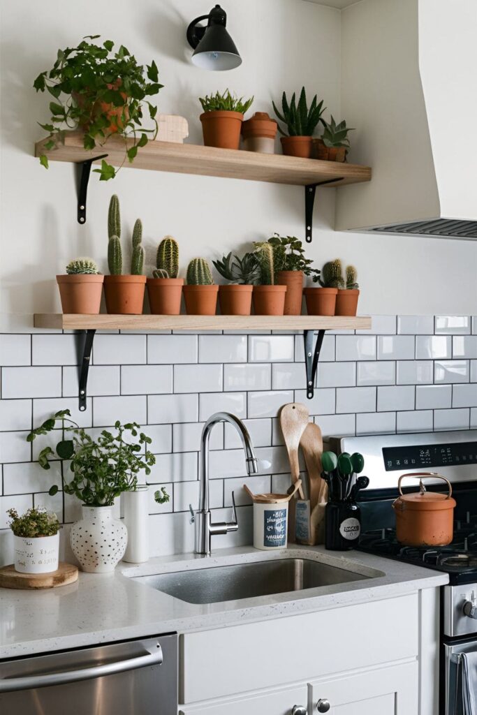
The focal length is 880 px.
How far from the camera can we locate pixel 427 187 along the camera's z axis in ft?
8.20

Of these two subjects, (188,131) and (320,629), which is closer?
(320,629)

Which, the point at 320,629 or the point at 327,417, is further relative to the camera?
the point at 327,417

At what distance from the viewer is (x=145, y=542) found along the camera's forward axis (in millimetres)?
2457

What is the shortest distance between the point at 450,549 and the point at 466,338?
917mm

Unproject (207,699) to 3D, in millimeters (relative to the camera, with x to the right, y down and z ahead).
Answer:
(-69, 775, 1989)

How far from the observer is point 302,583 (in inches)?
103

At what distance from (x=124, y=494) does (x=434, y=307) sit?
51.6 inches

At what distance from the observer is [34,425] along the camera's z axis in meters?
2.37

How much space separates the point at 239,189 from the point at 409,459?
1053 millimetres

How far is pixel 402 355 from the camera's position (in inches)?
119

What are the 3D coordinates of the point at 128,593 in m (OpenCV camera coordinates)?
(-0.27, 0.57, 2.13)

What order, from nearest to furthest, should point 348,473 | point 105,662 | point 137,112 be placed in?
point 105,662, point 137,112, point 348,473

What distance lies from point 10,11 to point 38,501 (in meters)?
1.29

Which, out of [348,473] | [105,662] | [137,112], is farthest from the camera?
[348,473]

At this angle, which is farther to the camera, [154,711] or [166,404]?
[166,404]

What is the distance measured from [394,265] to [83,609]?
5.23 ft

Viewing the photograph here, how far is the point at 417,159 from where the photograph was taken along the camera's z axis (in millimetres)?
2533

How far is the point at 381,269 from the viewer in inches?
117

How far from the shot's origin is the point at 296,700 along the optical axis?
211cm

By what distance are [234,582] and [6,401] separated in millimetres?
842

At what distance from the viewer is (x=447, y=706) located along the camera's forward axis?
2.33 meters

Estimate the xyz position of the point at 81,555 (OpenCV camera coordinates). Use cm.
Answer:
(-41, 52, 231)
